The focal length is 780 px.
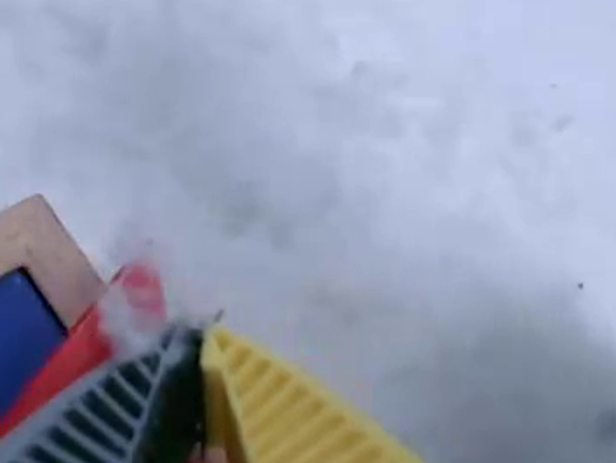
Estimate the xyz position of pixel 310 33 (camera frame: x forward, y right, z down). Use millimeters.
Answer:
(166, 1, -42)

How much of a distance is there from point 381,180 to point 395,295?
0.024 m

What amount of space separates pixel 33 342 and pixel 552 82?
12.4 cm

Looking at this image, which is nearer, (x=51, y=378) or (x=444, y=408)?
(x=51, y=378)

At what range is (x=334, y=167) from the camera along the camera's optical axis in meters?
0.158

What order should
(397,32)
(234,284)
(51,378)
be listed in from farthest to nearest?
(397,32) > (234,284) > (51,378)

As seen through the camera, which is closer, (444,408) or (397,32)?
(444,408)

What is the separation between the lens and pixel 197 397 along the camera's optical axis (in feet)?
0.406

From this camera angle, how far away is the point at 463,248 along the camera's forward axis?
160mm

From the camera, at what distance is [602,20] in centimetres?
18.9

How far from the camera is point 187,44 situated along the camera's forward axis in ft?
0.514

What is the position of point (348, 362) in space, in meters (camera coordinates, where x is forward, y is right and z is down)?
(0.146, 0.007, 0.024)

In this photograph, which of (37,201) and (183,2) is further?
(183,2)

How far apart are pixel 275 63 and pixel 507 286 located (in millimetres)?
65

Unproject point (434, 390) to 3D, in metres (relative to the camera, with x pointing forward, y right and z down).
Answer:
(0.149, 0.023, 0.029)

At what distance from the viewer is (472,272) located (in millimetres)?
159

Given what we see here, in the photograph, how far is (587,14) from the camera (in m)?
0.189

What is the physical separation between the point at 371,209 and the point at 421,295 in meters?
0.019

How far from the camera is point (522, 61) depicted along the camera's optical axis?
17.9 cm

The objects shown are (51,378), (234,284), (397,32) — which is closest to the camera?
(51,378)

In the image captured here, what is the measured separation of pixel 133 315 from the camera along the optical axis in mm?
128

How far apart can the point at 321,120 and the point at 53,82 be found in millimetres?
54
